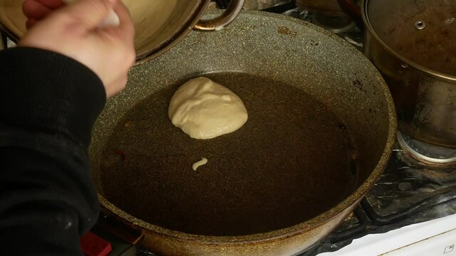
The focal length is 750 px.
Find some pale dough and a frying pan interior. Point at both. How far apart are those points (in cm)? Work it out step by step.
Pale dough: pixel (206, 109), depth ≈ 67.0 cm
Frying pan interior: pixel (259, 157), depth ≈ 64.3 cm
Offset in the image plane ≈ 6.3 cm
Depth offset = 67.0 − 64.3 = 2.7 cm
Straight-line distance = √(offset in the image plane² + depth offset²) = √(6.3² + 2.7²) = 6.9 cm
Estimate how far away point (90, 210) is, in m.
0.436
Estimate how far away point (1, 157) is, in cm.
42.1
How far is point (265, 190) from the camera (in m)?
0.618
